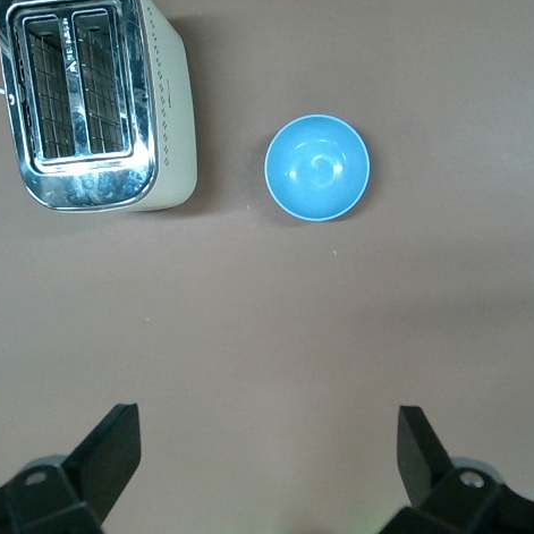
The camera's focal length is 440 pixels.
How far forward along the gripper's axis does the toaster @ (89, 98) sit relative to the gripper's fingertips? Close to 321 mm.
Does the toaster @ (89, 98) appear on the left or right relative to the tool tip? The answer is left.
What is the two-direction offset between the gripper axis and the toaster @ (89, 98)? The gripper should go 211 mm to the left and 215 mm up.
